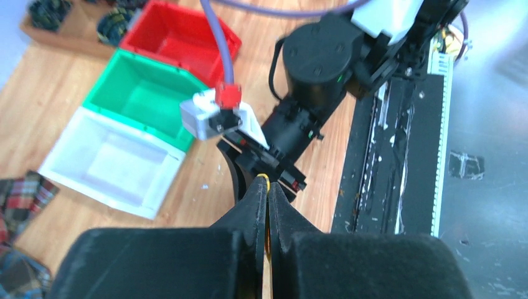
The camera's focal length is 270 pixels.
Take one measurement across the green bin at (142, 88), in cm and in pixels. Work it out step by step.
Actual size ≈ 12.0 cm
Edge pixels: (135, 128), (164, 63)
Size in the image = sqrt((164 - 135)^2 + (128 - 63)^2) = 71 px
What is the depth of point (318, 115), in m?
0.288
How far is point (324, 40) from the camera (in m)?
0.224
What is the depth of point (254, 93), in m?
0.519
